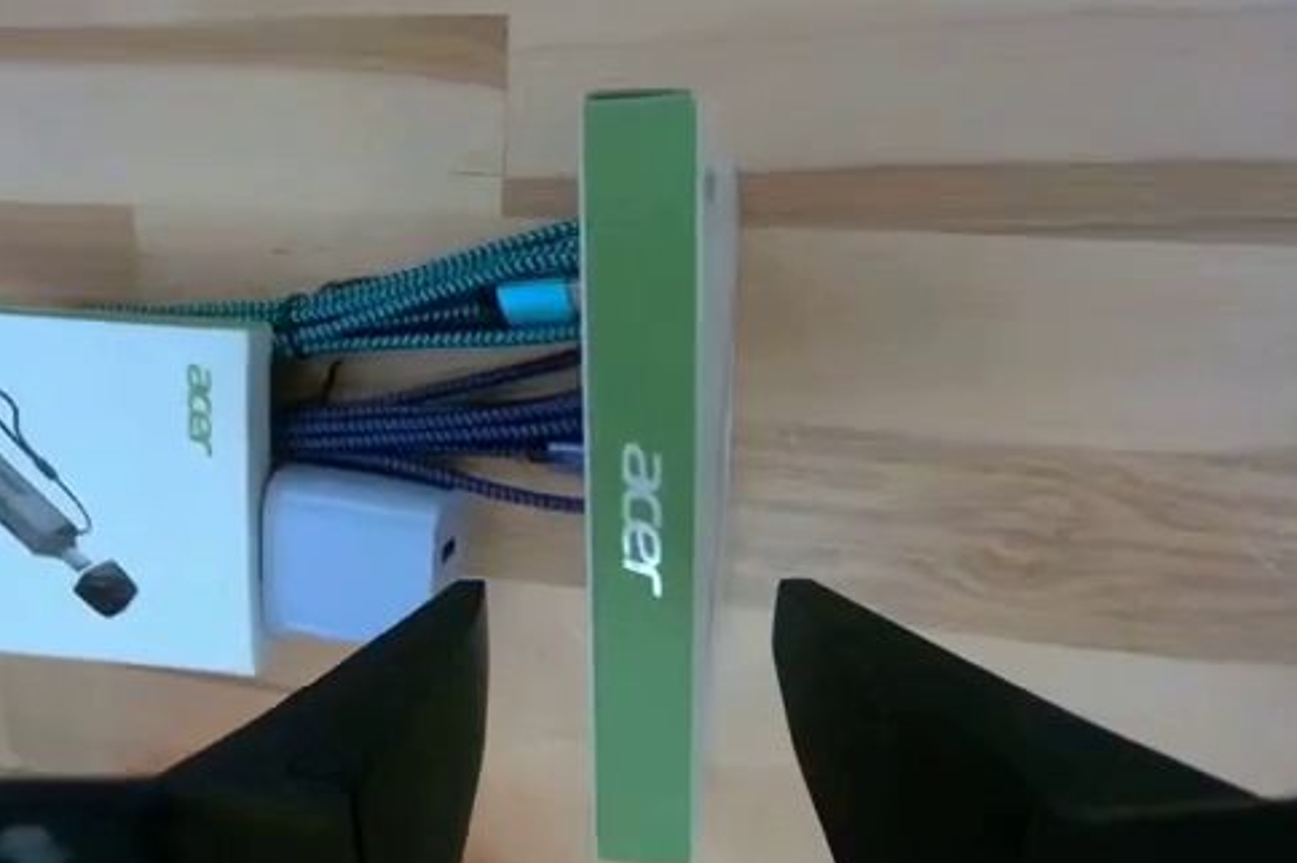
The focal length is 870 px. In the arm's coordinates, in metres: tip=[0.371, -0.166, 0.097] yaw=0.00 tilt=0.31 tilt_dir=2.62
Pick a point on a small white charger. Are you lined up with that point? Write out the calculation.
Small white charger: at (344, 553)
Where the gripper would land: (667, 572)
Gap right in the picture ≈ -0.088 m
Gap up in the picture ≈ -0.020 m, after correcting for the viewing angle (in raw pixels, the point is above the landing spot)
Picture right, in the arm's axes = (cos(yaw), sin(yaw)) = (cos(0.00), sin(0.00)) = (1.000, 0.000)
Picture up, in the arm's axes = (-sin(yaw), cos(yaw)) = (0.000, 1.000)
Move = gap right × picture right + gap up × picture up = -0.088 × (1.000, 0.000) + (-0.020) × (0.000, 1.000) = (-0.088, -0.020) m
New position = tip + move = (0.371, -0.166) + (-0.088, -0.020) = (0.283, -0.186) m
Distance to move = √((-0.088)² + (-0.020)²) = 0.090 m
Lined up (within 0.02 m)? 0.090 ≥ 0.02, so no
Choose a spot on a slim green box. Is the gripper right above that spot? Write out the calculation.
Slim green box: at (641, 462)
Where the gripper would land: (667, 572)
Gap right in the picture ≈ -0.004 m
Gap up in the picture ≈ 0.017 m
Picture right, in the arm's axes = (cos(yaw), sin(yaw)) = (cos(0.00), sin(0.00)) = (1.000, 0.000)
Picture up, in the arm's axes = (-sin(yaw), cos(yaw)) = (0.000, 1.000)
Move = gap right × picture right + gap up × picture up = -0.004 × (1.000, 0.000) + 0.017 × (0.000, 1.000) = (-0.004, 0.017) m
New position = tip + move = (0.371, -0.166) + (-0.004, 0.017) = (0.367, -0.149) m
Distance to move = √((-0.004)² + 0.017²) = 0.017 m
Lined up (within 0.02 m)? 0.017 < 0.02, so yes
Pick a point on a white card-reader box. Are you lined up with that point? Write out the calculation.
White card-reader box: at (22, 489)
Where the gripper would land: (667, 572)
Gap right in the picture ≈ -0.156 m
Gap up in the picture ≈ -0.003 m
Picture right, in the arm's axes = (cos(yaw), sin(yaw)) = (cos(0.00), sin(0.00)) = (1.000, 0.000)
Picture up, in the arm's axes = (-sin(yaw), cos(yaw)) = (0.000, 1.000)
Move = gap right × picture right + gap up × picture up = -0.156 × (1.000, 0.000) + (-0.003) × (0.000, 1.000) = (-0.156, -0.003) m
New position = tip + move = (0.371, -0.166) + (-0.156, -0.003) = (0.215, -0.169) m
Distance to move = √((-0.156)² + (-0.003)²) = 0.156 m
Lined up (within 0.02 m)? 0.156 ≥ 0.02, so no
